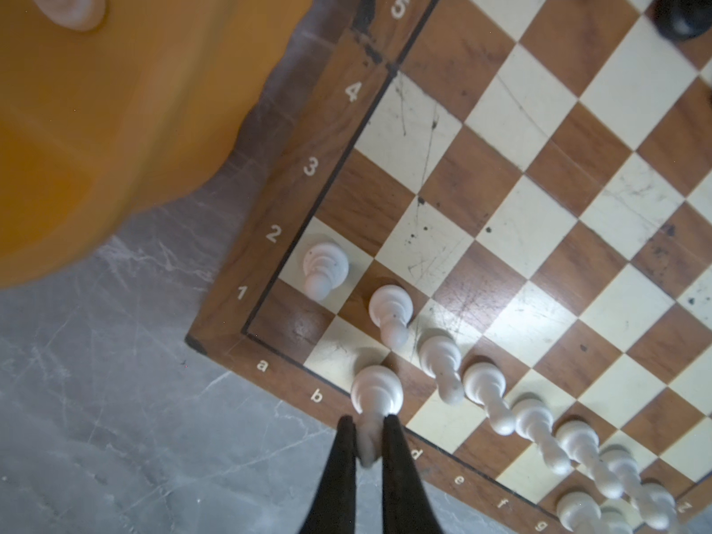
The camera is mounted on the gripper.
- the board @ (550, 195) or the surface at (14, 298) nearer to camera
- the board @ (550, 195)
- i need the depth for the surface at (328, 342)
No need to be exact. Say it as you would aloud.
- twelve centimetres
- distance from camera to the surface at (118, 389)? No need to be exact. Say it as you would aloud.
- fifteen centimetres
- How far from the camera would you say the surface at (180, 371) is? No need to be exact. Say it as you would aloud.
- fifteen centimetres
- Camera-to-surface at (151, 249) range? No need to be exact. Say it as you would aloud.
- thirteen centimetres
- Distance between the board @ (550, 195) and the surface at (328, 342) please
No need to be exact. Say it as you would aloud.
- nine centimetres
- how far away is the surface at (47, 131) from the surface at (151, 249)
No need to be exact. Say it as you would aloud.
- five centimetres
